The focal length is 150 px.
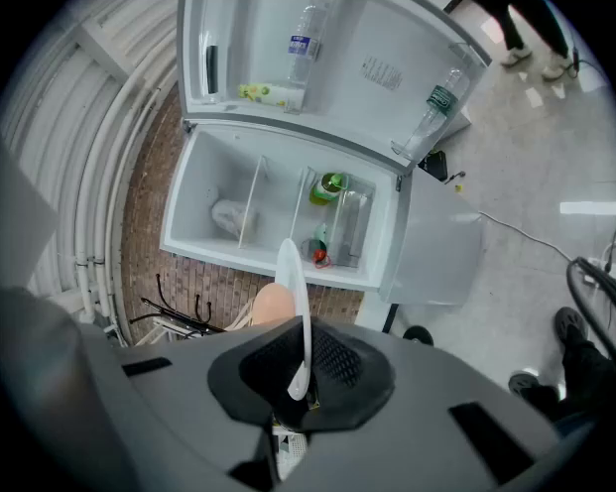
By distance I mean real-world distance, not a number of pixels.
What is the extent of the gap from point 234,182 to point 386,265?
88.3 centimetres

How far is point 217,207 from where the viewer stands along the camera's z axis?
2.038 ft

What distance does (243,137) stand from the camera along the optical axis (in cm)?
44.2

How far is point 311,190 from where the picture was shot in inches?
29.46

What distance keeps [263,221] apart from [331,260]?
482 millimetres

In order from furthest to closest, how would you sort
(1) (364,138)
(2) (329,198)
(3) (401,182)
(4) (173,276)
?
(4) (173,276) > (2) (329,198) > (3) (401,182) > (1) (364,138)

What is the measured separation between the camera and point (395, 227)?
1.664 feet

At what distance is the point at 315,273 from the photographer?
50.6 cm

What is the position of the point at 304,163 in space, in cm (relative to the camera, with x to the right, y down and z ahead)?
(-1.8, -34.7, 58.1)

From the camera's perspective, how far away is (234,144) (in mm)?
494

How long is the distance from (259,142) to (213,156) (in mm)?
234

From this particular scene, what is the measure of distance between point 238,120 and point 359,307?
1408 millimetres

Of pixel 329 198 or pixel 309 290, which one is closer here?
pixel 329 198

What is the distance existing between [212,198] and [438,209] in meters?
0.975

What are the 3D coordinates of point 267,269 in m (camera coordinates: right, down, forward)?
(-0.130, 0.074, 0.468)

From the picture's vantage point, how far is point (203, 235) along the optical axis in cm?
62.0

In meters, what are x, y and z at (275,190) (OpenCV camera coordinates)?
(-0.196, -0.329, 0.856)

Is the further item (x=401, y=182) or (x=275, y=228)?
(x=275, y=228)

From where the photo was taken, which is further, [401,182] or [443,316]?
[443,316]

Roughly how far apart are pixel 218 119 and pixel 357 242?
69.1 cm

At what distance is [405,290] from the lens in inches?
18.80

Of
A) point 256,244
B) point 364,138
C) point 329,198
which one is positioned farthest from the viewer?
point 256,244

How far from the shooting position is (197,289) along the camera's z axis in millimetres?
989
